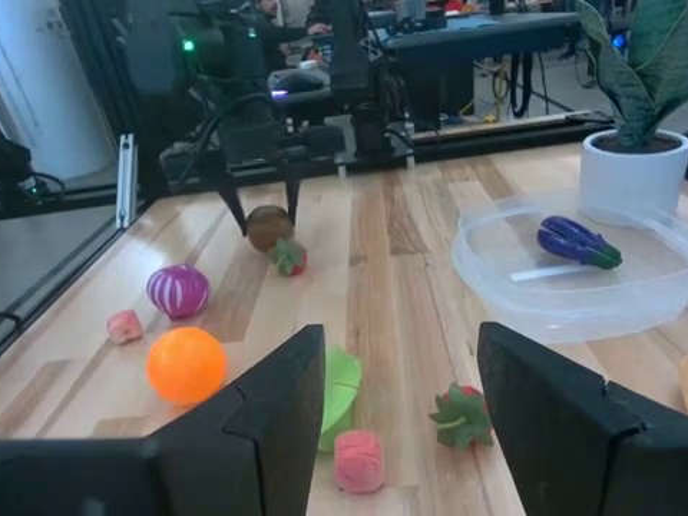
**Question:** If I tell the robot to shift its gripper leftward in the camera frame, will that help it reach the purple eggplant @ 568,241?
**Answer:** No

**Question:** Suppose the purple eggplant @ 568,241 is to be moved into the kiwi @ 268,224's column of the photo. Is the needed shift toward the left?
**Answer:** Yes

